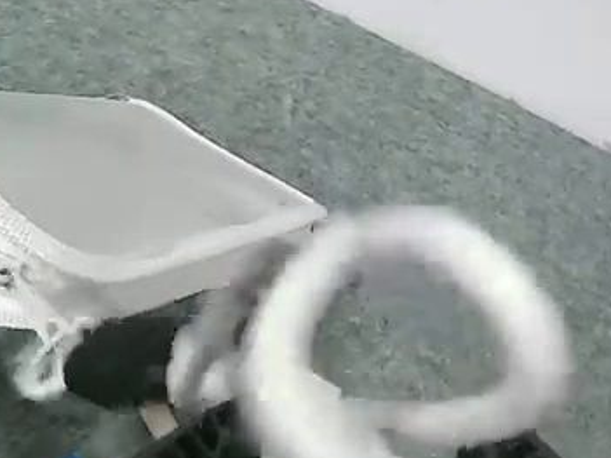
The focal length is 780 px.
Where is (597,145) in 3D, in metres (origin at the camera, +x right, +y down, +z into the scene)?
(0.184, -0.053, 0.492)

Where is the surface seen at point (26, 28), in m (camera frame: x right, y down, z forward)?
(-0.156, -0.112, 0.454)

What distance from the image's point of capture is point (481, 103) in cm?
49.7

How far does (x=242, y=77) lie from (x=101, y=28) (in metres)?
0.086

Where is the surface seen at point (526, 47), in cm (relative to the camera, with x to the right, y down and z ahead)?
(13.8, -11.3, 49.2)

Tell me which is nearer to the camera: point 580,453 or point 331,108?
point 580,453

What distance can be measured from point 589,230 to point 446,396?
15.9 centimetres

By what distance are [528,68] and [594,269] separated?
0.149m

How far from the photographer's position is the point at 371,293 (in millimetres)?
365

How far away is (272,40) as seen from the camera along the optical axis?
0.496 metres

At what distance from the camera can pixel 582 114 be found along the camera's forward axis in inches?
19.59

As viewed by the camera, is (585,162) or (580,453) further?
(585,162)

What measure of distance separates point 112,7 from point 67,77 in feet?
0.242

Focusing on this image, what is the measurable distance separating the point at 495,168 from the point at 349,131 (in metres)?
0.088

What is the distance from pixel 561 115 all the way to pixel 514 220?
11.3 centimetres

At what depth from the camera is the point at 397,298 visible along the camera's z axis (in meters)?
0.367

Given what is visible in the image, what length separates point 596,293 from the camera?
40.3 centimetres

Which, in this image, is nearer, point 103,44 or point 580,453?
point 580,453

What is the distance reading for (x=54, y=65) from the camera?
437 mm

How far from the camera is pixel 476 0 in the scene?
0.491 meters

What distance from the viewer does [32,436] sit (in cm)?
28.8
